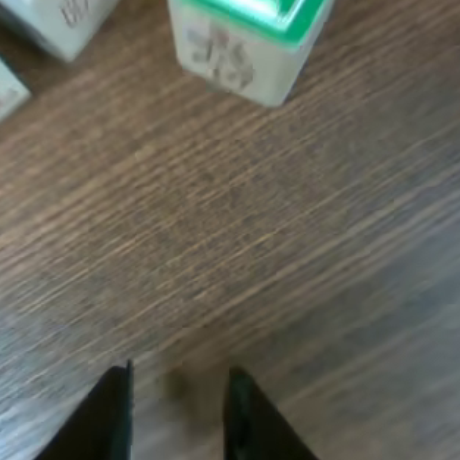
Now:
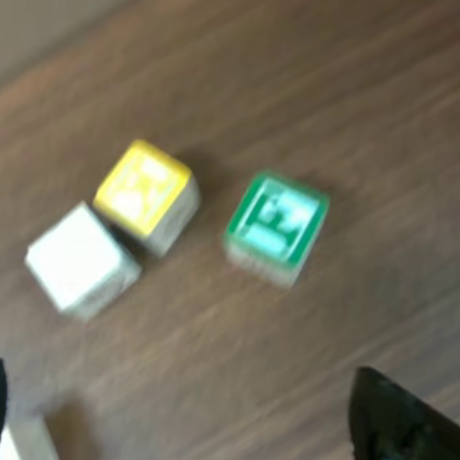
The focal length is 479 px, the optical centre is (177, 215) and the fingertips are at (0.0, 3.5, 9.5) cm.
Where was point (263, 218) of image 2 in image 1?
out of view
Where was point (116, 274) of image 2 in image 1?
out of view
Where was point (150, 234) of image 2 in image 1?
out of view
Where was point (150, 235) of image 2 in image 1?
[35, 2]
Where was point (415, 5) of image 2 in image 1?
out of view
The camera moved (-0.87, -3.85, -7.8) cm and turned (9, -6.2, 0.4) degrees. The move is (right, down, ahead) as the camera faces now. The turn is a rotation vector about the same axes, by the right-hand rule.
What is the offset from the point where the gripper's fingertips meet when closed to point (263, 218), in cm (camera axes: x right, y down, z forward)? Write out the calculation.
In image 1: out of view, so can't triangulate
Depth by eye ≈ 18.0 cm
Right of the camera = (x - centre x) · depth / focal length = (263 - 177) · 18.0 / 479 = 3.2 cm
Down from the camera = (y - centre y) · depth / focal length = (218 - 215) · 18.0 / 479 = 0.1 cm
Offset = (right, down, depth) - fingertips = (3.2, 0.1, 18.0) - (0.0, 3.5, 9.5) = (3.2, -3.4, 8.5) cm
Between the fingers? no
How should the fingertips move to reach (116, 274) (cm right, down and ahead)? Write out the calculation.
In image 1: out of view, so can't triangulate
Depth by eye ≈ 19.2 cm
Right of the camera = (x - centre x) · depth / focal length = (116 - 177) · 19.2 / 479 = -2.4 cm
Down from the camera = (y - centre y) · depth / focal length = (274 - 215) · 19.2 / 479 = 2.4 cm
Offset = (right, down, depth) - fingertips = (-2.4, 2.4, 19.2) - (0.0, 3.5, 9.5) = (-2.4, -1.1, 9.7) cm
Between the fingers? no
